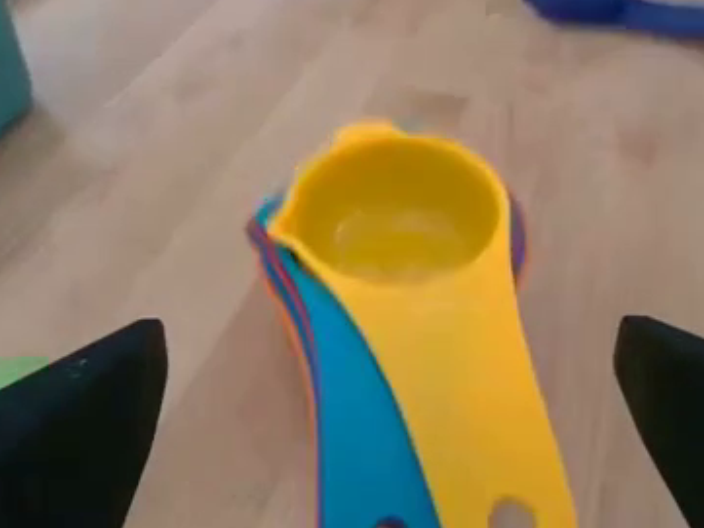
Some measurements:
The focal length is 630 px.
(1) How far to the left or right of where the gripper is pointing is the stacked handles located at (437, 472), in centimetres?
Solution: 1.3 cm to the right
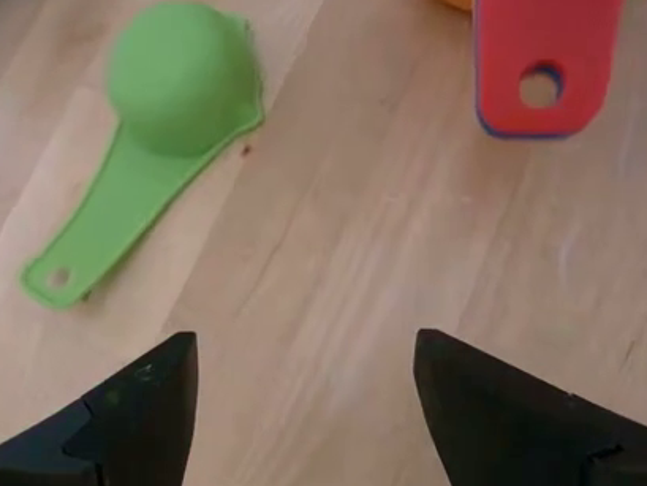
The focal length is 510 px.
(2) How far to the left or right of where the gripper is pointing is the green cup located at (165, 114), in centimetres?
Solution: 4.5 cm to the left
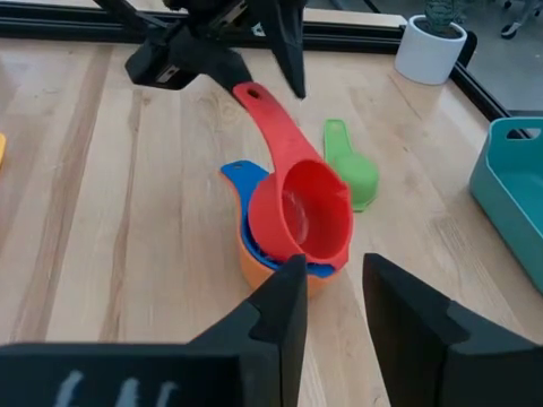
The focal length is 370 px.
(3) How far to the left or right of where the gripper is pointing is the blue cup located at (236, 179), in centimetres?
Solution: 6.0 cm to the left
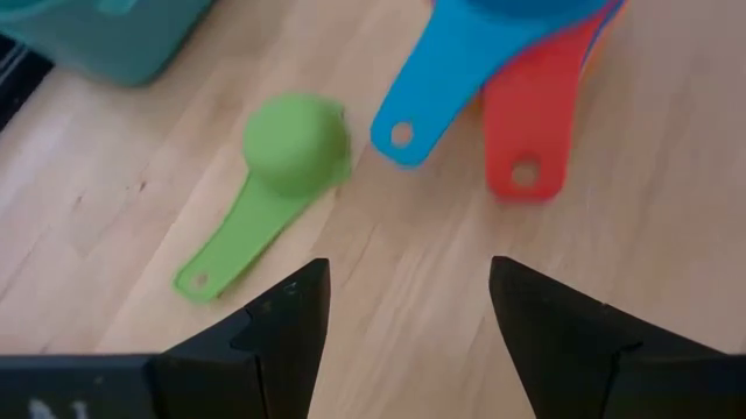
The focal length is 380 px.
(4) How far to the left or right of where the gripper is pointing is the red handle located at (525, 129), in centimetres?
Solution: 4.6 cm to the right
